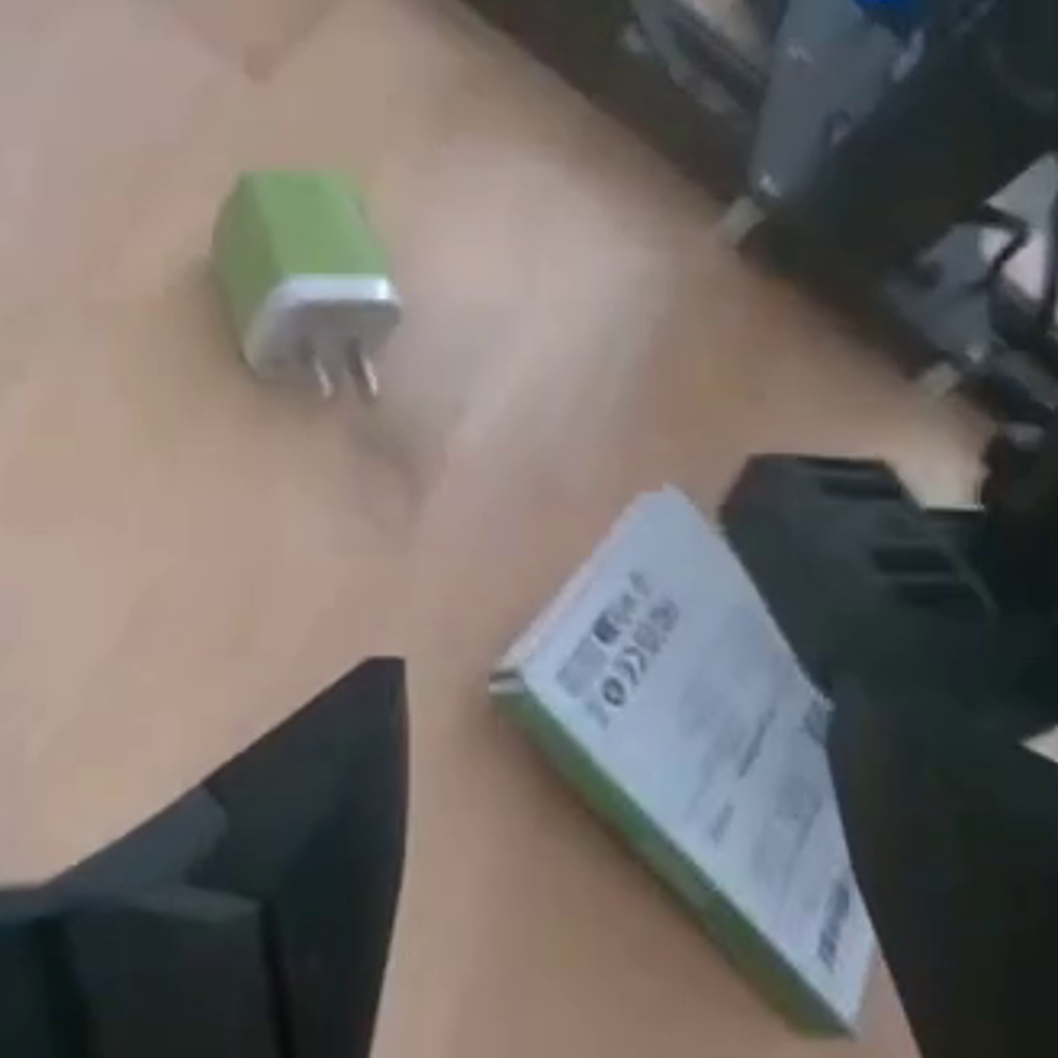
> Can the hand, opened 62 mm, get around the green charger @ (300,278)? Reply YES or NO.
YES
